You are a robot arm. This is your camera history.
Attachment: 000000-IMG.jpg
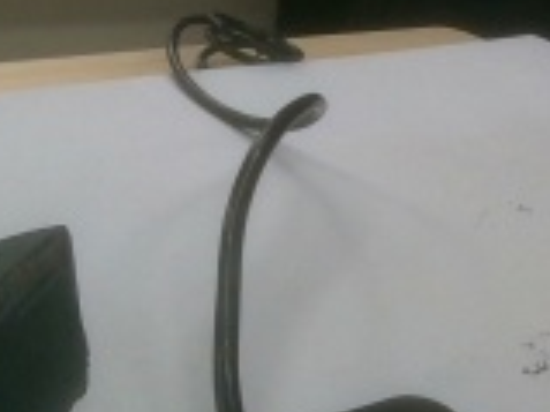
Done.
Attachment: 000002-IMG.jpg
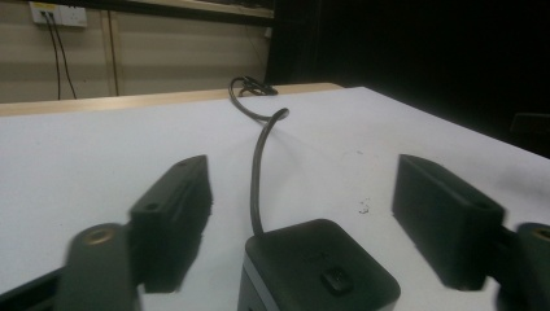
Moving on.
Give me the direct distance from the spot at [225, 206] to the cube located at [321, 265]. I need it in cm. 13.4 centimeters
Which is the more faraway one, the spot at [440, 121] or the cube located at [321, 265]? the spot at [440, 121]
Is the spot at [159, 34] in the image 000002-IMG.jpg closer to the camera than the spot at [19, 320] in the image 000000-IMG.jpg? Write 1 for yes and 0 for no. 0
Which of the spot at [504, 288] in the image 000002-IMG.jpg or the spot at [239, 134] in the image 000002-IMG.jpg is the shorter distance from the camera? the spot at [504, 288] in the image 000002-IMG.jpg
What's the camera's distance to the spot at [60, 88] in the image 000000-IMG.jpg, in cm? 44.0 centimeters
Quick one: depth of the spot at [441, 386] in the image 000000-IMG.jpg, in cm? 24.9 centimeters
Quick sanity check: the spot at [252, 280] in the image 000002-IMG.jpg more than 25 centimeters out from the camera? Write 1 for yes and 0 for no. 0
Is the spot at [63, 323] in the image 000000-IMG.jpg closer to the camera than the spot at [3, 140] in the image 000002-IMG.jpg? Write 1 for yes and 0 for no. 1
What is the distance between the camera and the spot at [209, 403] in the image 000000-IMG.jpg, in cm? 23.2 centimeters
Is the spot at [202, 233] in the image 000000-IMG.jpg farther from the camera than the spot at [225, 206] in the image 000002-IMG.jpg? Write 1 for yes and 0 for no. 1
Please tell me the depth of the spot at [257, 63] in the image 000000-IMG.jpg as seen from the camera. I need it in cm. 52.7 centimeters
